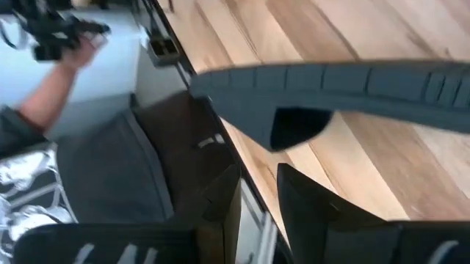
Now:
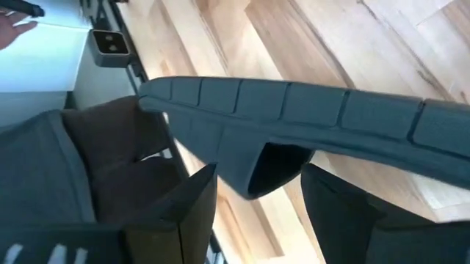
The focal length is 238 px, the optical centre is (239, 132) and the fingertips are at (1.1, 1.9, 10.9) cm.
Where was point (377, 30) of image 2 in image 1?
[372, 4]
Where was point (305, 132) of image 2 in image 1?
[302, 96]
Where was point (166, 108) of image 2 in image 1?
[209, 92]
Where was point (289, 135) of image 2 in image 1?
[290, 98]
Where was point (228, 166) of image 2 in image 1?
[254, 127]
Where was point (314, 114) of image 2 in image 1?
[304, 81]
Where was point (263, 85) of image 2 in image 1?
[270, 69]
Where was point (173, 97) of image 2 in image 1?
[212, 83]
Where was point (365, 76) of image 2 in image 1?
[366, 45]
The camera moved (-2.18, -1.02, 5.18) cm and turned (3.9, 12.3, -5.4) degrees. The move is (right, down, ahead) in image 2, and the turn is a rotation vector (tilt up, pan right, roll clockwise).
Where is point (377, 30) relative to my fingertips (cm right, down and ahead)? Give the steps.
In image 1: (372, 4)
Lens distortion: small
With the camera's turn undone = (372, 4) rotated by (-3.9, -12.3, 5.4) degrees = (318, 44)
Disparity in x = 318 - 377 = -59 px
Pixels from centre = 318 - 239 = 79 px
Depth = (focal length × move right - pixels from centre × move ahead) / disparity = (238 × (-2.18) - 79 × 5.18) / (-59) = (-518.84 - 409.22) / (-59) = -928.06 / (-59) = 15.7 cm
Right of the camera ≈ 9.3 cm
Down from the camera ≈ -6.8 cm
Offset = (right, down, depth) - fingertips = (9.3, -6.8, 15.7) - (1.1, 1.9, 10.9) = (8.2, -8.7, 4.8) cm
Between the fingers? no
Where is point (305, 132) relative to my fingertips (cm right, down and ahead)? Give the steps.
In image 1: (302, 96)
Lens distortion: small
With the camera's turn undone = (302, 96) rotated by (-3.9, -12.3, 5.4) degrees = (252, 117)
Disparity in x = 252 - 305 = -53 px
Pixels from centre = 252 - 239 = 13 px
Depth = (focal length × move right - pixels from centre × move ahead) / disparity = (238 × (-2.18) - 13 × 5.18) / (-53) = (-518.84 - 67.34) / (-53) = -586.18 / (-53) = 11.1 cm
Right of the camera = (x - centre x) × depth / focal length = (305 - 239) × 11.1 / 238 = 3.1 cm
Down from the camera = (y - centre y) × depth / focal length = (132 - 132) × 11.1 / 238 = 0.0 cm
Offset = (right, down, depth) - fingertips = (3.1, 0.0, 11.1) - (1.1, 1.9, 10.9) = (2.0, -1.9, 0.2) cm
Between the fingers? maybe
